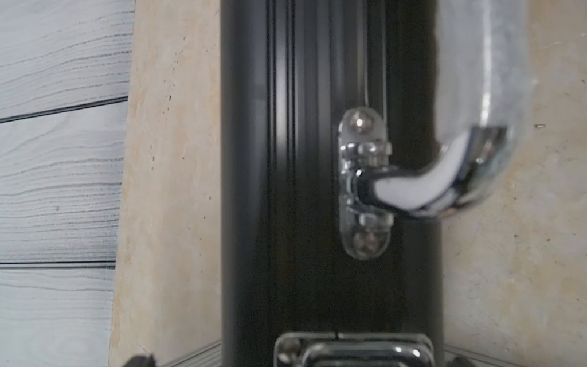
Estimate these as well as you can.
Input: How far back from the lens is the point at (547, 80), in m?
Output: 0.209 m
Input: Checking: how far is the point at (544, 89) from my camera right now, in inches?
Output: 8.3 in
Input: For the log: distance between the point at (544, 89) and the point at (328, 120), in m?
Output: 0.178 m
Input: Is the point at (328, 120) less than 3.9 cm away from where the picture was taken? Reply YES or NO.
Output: NO
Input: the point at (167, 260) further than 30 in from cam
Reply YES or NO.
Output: NO
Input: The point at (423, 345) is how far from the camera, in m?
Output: 0.094 m
